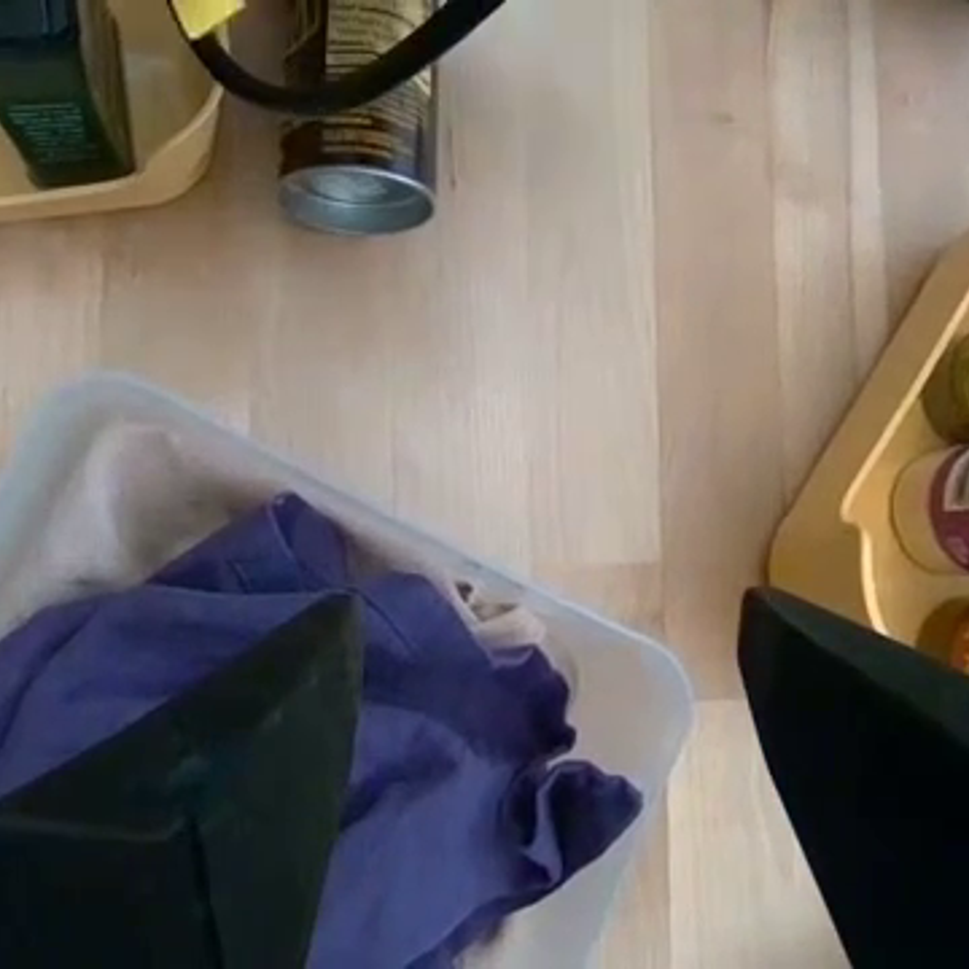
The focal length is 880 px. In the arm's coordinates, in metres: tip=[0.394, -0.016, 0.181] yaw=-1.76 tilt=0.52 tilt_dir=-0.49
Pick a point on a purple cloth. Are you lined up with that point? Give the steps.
Purple cloth: at (437, 722)
Where the gripper would land: (426, 618)
Gap right in the picture ~ 0.003 m
Gap up in the picture ~ -0.027 m
Picture right, in the arm's axes = (cos(yaw), sin(yaw)) = (cos(-1.76), sin(-1.76)) = (-0.188, -0.982)
Picture up, in the arm's axes = (-sin(yaw), cos(yaw)) = (0.982, -0.188)
Move = gap right * picture right + gap up * picture up = 0.003 * (-0.188, -0.982) + (-0.027) * (0.982, -0.188) = (-0.027, 0.002) m
Goal = tip + move = (0.394, -0.016) + (-0.027, 0.002) = (0.367, -0.014) m
Distance to move = sqrt((-0.027)**2 + 0.002**2) = 0.027 m
Lined up (within 0.02 m)? 0.027 >= 0.02, so no
